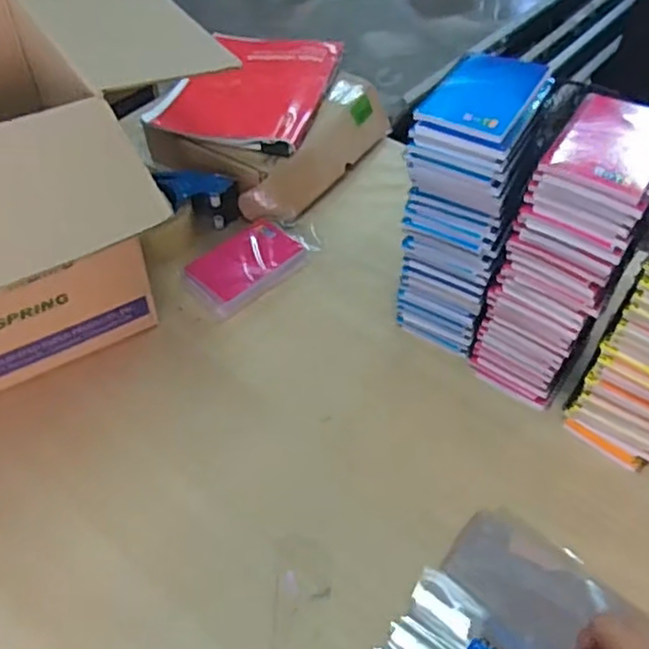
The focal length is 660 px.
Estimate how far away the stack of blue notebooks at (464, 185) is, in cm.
70.0
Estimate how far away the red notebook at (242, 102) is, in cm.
95.2
